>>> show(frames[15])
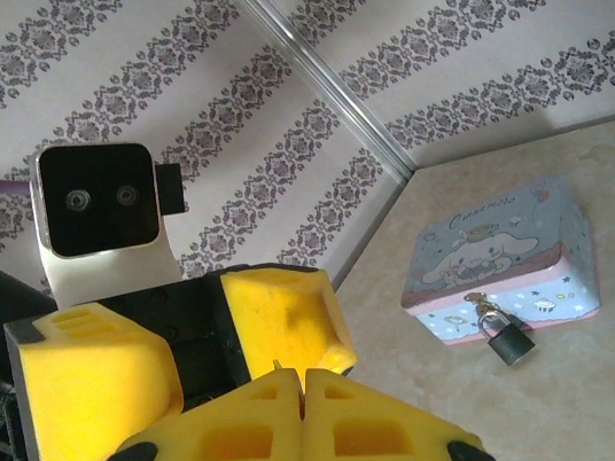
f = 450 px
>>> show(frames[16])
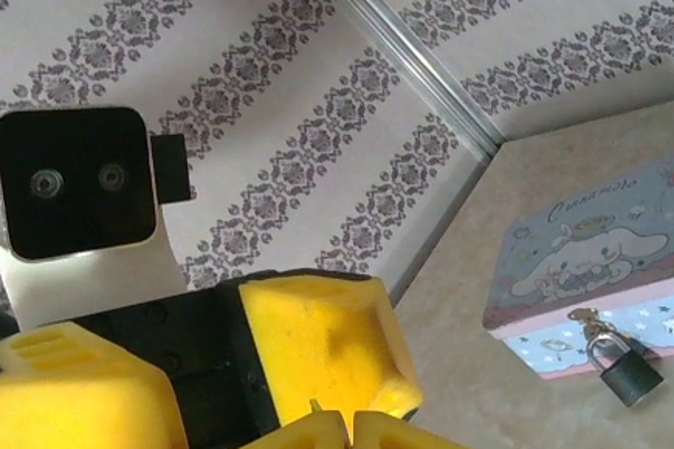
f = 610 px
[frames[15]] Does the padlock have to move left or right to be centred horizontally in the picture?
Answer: Left
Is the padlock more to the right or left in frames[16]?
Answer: Right
